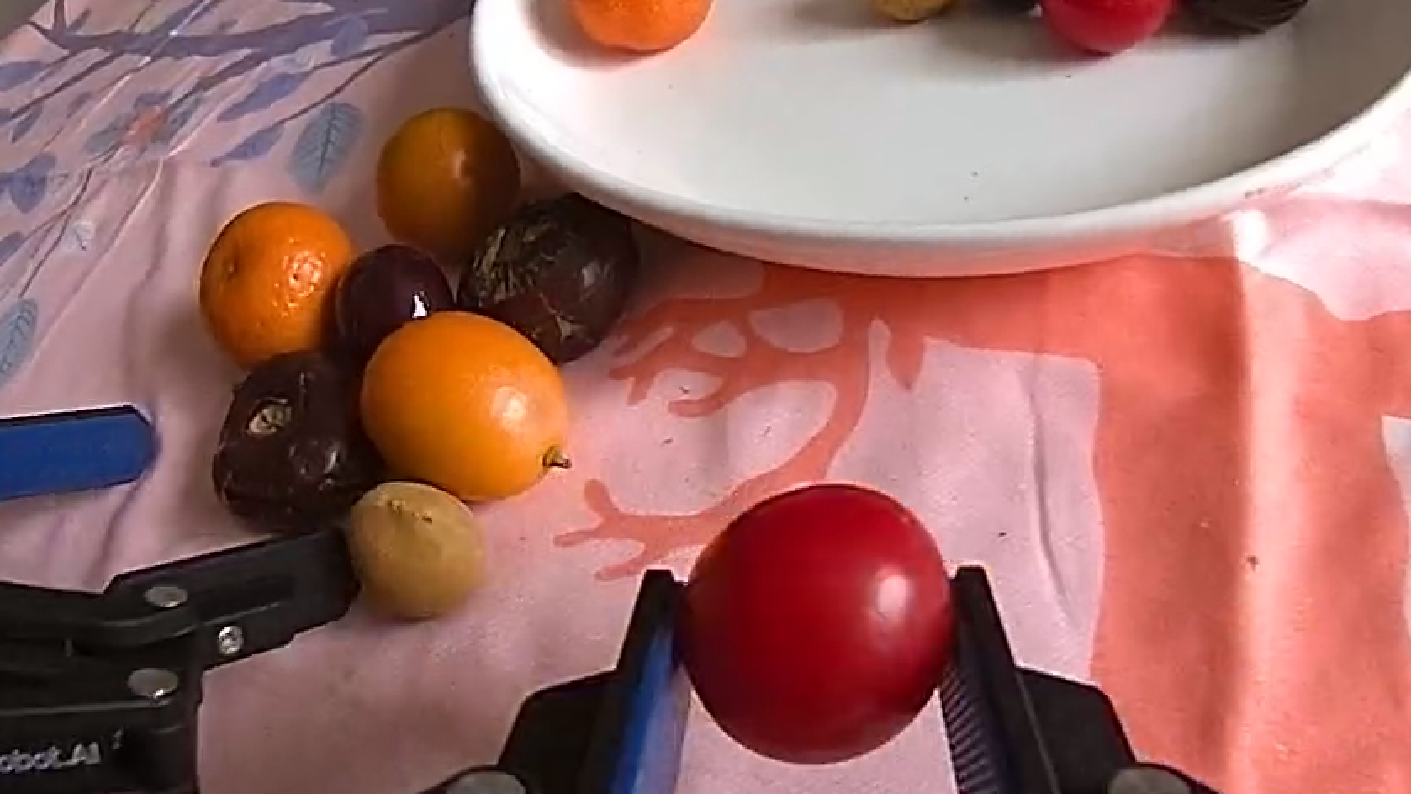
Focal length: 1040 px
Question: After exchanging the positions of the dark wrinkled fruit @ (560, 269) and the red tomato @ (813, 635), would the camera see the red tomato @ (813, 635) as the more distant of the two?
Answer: yes

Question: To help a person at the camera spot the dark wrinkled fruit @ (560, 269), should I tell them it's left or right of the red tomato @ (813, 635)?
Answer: left

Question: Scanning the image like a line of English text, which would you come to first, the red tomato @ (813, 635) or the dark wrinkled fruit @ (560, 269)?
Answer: the dark wrinkled fruit

